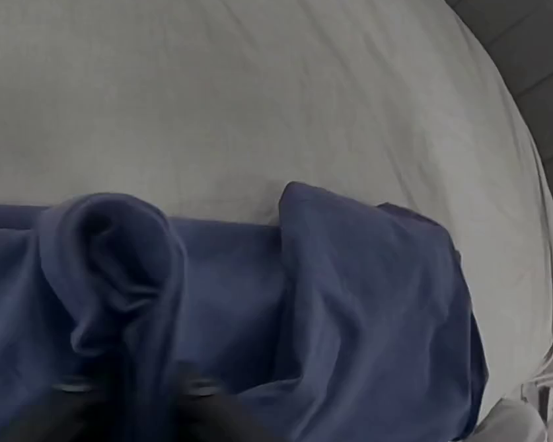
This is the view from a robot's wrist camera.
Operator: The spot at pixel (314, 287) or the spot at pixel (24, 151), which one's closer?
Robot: the spot at pixel (24, 151)
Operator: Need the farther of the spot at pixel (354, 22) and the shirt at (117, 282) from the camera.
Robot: the spot at pixel (354, 22)
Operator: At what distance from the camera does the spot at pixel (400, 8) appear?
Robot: 584 mm
